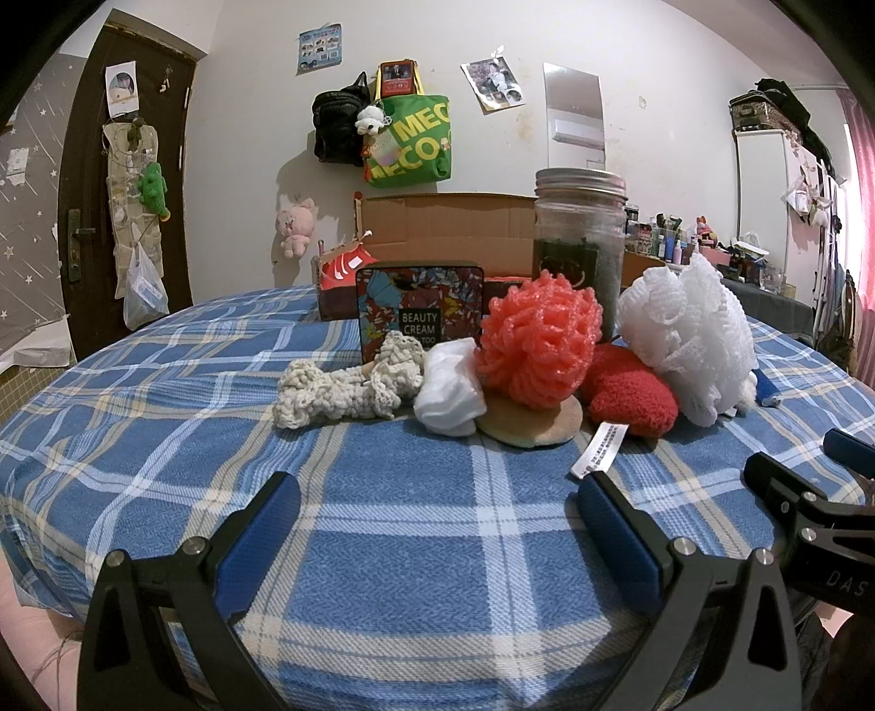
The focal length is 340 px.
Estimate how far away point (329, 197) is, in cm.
123.1
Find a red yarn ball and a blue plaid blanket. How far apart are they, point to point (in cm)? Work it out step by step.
Red yarn ball: at (539, 339), depth ≈ 11.5 cm
Blue plaid blanket: at (438, 573), depth ≈ 8.1 cm
Gap across the image ≈ 7.7 cm
Depth gap = 11.5 - 8.1 = 3.4 cm
Distance = √(gap across the image² + depth gap²) = √(7.7² + 3.4²) = 8.4 cm
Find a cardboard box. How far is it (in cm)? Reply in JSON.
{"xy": [487, 231], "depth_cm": 49.3}
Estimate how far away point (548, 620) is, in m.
0.065
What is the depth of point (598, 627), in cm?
6.1
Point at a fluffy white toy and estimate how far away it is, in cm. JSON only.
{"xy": [369, 391], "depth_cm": 14.9}
